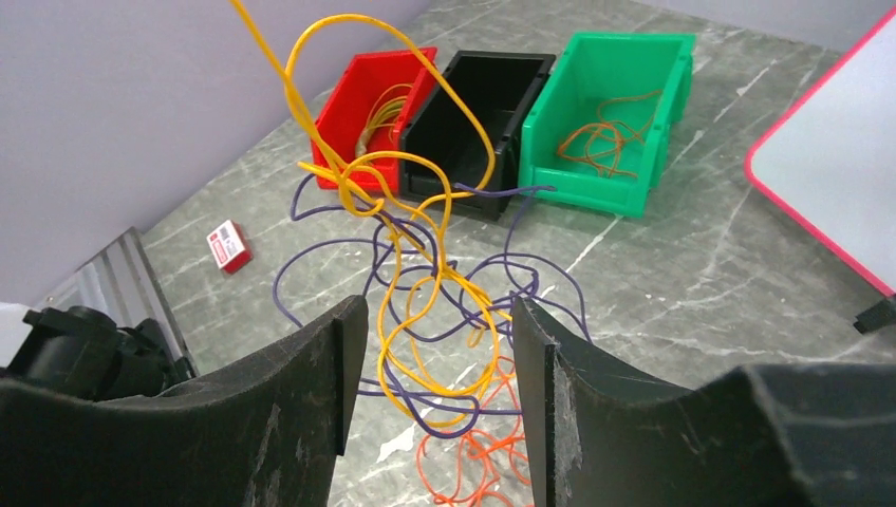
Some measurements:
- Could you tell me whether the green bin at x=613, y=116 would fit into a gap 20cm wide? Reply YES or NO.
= YES.
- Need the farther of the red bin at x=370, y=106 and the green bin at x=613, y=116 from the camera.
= red bin
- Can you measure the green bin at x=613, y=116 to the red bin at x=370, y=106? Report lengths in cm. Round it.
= 31
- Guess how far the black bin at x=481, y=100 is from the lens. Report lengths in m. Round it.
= 0.56
